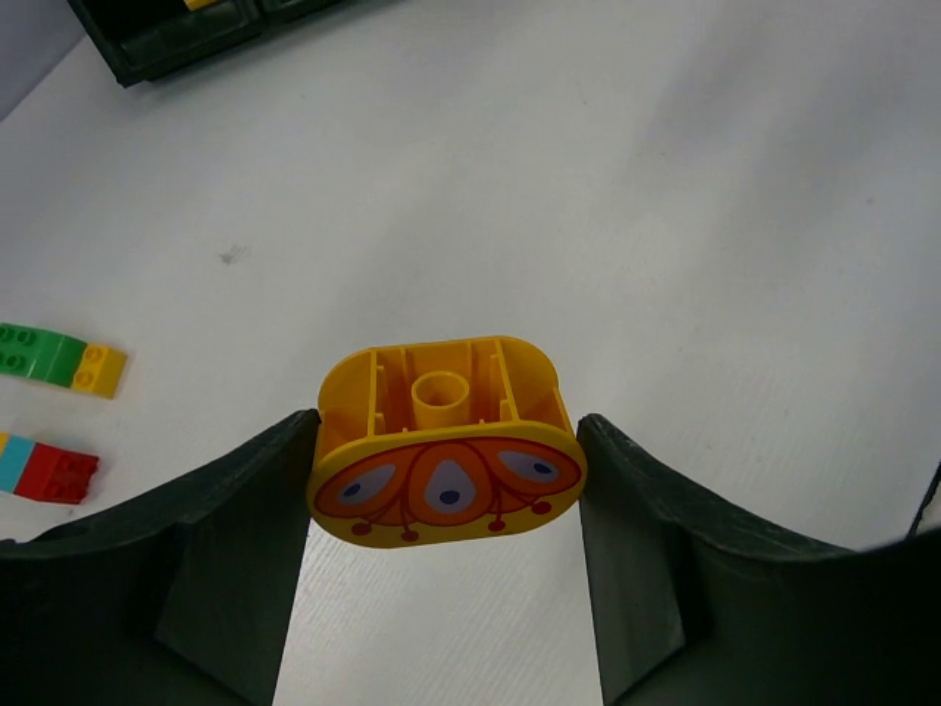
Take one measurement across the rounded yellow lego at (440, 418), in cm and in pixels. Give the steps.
True size ≈ 4.7 cm
Edge pixels: (434, 343), (452, 540)
Size in the image = √((452 − 434)² + (540 − 343)²) = 198 px
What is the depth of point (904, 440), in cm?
31.4
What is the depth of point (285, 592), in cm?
12.1
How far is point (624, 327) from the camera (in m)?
0.352
